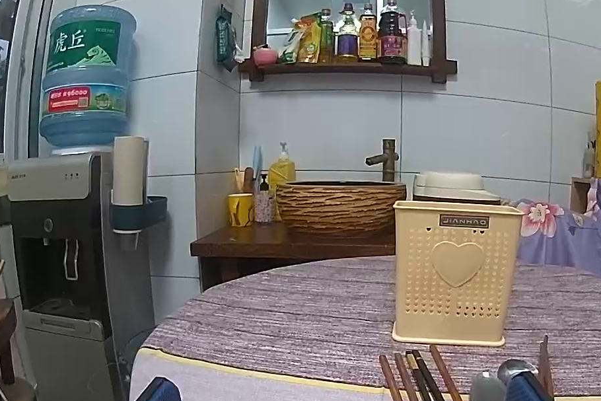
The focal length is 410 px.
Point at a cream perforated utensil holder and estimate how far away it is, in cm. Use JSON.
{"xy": [458, 252], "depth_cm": 41.9}
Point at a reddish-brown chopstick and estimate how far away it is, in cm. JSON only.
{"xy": [402, 368], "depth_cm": 38.7}
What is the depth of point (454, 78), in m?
1.341
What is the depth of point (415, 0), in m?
1.283
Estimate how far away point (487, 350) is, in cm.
42.9
